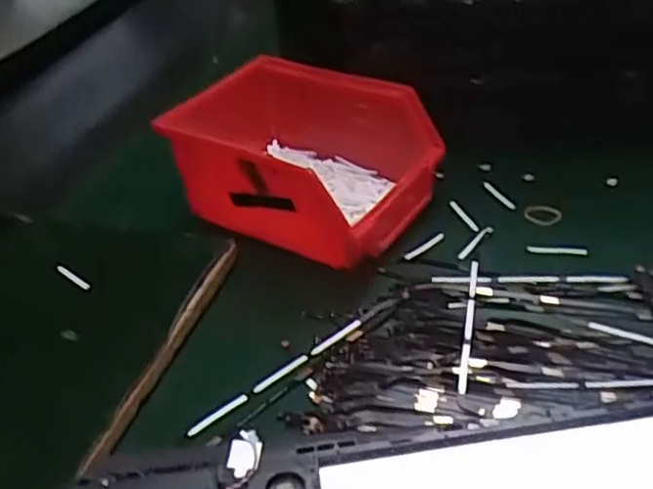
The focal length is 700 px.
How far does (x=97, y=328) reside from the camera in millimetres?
366

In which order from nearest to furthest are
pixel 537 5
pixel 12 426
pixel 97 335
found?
pixel 12 426, pixel 97 335, pixel 537 5

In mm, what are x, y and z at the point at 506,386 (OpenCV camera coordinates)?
(82, 65, 320)

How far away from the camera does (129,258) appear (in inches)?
16.14

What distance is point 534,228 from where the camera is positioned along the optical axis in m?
0.416

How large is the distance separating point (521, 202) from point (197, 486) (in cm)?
30.5

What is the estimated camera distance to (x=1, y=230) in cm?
45.3

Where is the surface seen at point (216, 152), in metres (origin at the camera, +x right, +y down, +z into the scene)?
(-0.062, -0.052, 0.394)

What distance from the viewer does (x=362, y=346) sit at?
349mm

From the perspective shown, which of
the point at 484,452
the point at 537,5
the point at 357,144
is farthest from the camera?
the point at 357,144

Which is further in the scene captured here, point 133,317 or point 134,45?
point 134,45

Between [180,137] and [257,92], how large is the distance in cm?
9.6

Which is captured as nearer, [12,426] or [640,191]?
[12,426]

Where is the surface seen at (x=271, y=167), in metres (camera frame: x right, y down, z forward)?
(-0.030, -0.041, 0.378)

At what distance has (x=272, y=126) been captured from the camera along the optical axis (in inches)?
19.53

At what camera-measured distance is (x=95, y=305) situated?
1.258 ft

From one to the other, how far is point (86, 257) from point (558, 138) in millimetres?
308

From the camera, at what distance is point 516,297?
372mm

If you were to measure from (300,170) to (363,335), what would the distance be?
0.091m

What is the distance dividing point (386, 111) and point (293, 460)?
0.947ft

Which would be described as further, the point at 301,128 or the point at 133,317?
the point at 301,128

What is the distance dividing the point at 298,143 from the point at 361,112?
63 mm

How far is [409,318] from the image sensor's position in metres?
0.365
